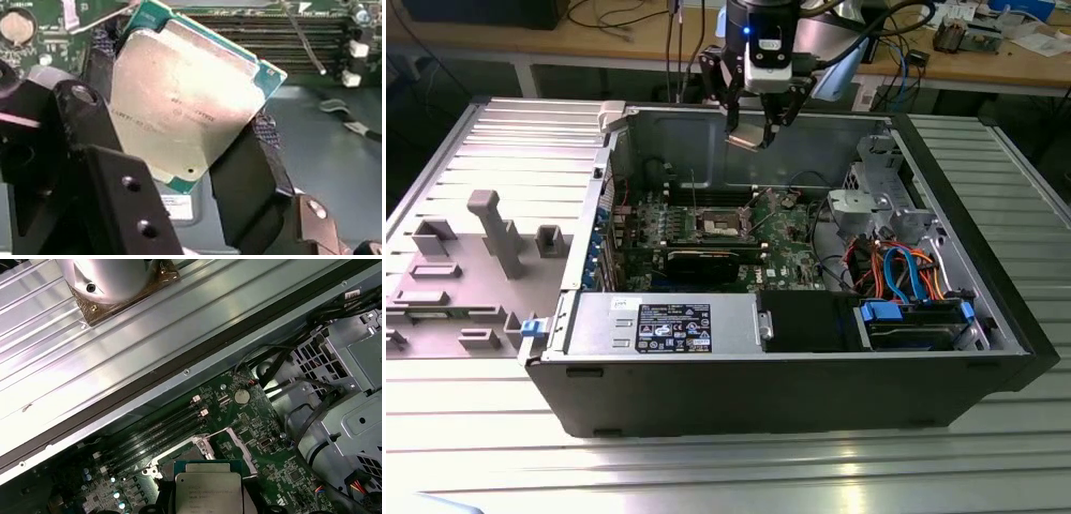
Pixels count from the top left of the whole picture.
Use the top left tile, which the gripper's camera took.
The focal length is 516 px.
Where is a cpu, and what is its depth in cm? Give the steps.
Position in the image: (180, 96)
Edge pixels: (114, 66), (237, 135)
Span in the image = sqrt((237 - 114)^2 + (135 - 66)^2) = 141 px
True span: about 4.2 cm
Distance = focal length * true span / span in the image = 516 * 4.2 / 141 = 15.4 cm
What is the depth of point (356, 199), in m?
0.25
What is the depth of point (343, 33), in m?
0.30
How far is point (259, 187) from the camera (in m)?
0.14
